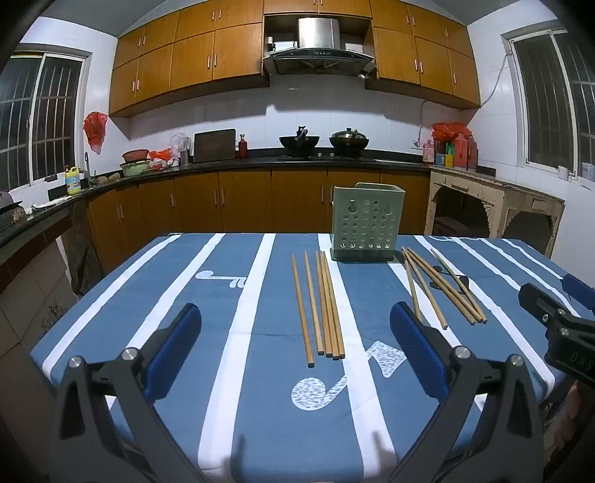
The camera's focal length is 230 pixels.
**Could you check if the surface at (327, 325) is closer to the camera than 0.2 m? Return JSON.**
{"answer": false}

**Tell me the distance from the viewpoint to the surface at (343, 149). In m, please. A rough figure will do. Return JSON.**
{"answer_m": 1.66}

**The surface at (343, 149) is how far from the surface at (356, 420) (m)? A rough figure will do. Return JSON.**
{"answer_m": 1.78}

